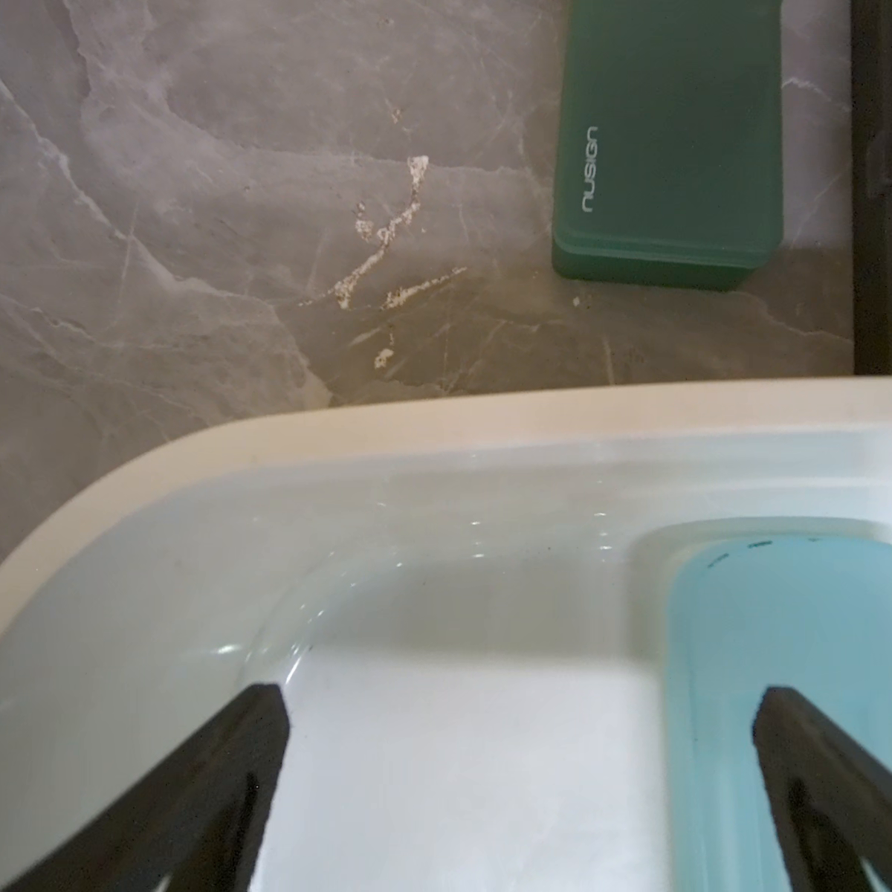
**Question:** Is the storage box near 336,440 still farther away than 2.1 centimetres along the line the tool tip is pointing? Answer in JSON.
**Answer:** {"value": false}

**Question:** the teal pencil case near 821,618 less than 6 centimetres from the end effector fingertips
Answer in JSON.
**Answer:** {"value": false}

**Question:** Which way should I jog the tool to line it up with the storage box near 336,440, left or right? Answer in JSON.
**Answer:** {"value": "left"}

